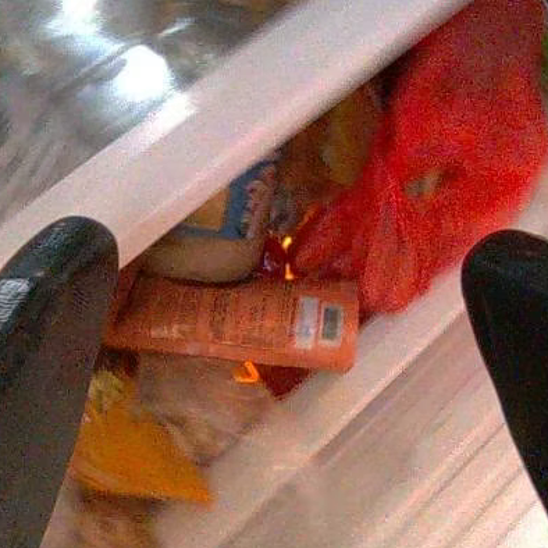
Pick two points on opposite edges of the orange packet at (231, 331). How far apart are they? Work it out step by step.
Real size ≈ 3.9 cm
Edges: (230, 359), (235, 283)
Size in the image = √((235 − 230)² + (359 − 283)²) = 76 px
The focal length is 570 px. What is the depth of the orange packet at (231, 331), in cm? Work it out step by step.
Depth = focal length × real size ÷ size in the image = 570 × 3.9 ÷ 76 = 29.2 cm
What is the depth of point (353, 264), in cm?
29.3
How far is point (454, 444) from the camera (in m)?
0.543
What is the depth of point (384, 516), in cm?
52.9
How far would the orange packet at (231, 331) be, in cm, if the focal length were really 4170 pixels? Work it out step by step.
Depth = focal length × real size ÷ size in the image = 4170 × 3.9 ÷ 76 = 214.0 cm
